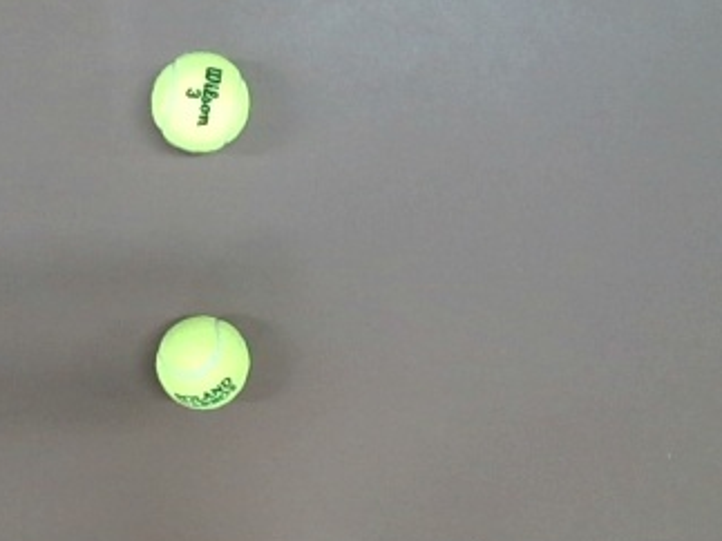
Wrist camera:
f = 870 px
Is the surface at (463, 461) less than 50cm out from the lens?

nope

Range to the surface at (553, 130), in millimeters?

655

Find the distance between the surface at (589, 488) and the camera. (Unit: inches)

28.1

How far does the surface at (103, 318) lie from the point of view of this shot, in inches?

25.3

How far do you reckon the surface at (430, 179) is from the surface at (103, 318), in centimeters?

26.7

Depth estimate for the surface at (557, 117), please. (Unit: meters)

0.654

